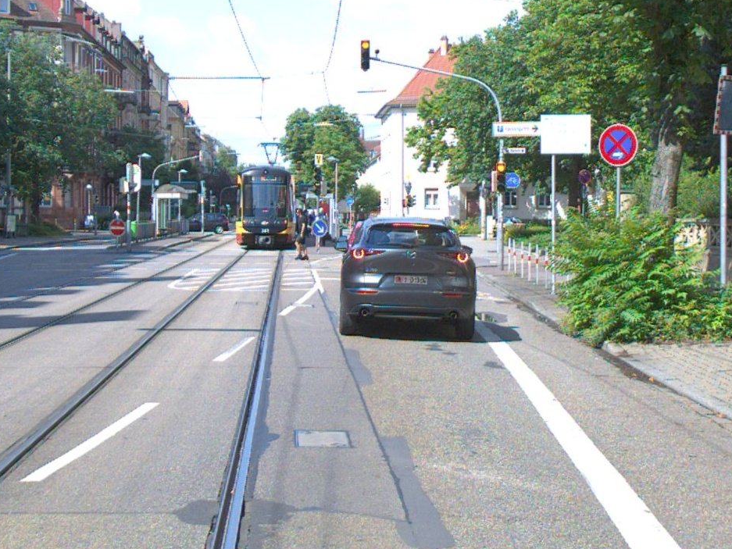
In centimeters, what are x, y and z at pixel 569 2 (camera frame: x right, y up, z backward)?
(721, 921, -4453)

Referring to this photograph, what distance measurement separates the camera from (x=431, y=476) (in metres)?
7.58

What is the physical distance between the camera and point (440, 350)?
15089 millimetres

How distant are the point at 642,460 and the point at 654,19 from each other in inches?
380

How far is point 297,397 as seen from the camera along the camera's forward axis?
423 inches

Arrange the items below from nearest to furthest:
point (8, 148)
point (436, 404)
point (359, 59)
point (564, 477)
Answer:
1. point (564, 477)
2. point (436, 404)
3. point (359, 59)
4. point (8, 148)

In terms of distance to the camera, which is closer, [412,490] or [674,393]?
[412,490]

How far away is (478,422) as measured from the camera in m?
9.78

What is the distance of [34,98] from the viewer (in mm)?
73795

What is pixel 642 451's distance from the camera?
8.87m

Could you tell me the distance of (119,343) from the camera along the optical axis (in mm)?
15201

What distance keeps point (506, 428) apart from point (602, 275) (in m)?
8.35

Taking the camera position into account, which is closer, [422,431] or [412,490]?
[412,490]

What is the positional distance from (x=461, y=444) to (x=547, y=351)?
6.99 m

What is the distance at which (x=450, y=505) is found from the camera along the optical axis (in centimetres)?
689

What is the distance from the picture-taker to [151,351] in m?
14.3

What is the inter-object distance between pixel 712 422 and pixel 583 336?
7.18 metres

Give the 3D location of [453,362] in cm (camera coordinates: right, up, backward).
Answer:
(96, -91, -1378)

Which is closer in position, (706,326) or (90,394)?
(90,394)

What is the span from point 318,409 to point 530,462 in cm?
241

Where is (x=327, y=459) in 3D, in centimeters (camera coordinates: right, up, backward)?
(-24, -111, -799)

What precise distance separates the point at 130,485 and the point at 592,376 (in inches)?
275

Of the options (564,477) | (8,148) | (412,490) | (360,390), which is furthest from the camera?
(8,148)
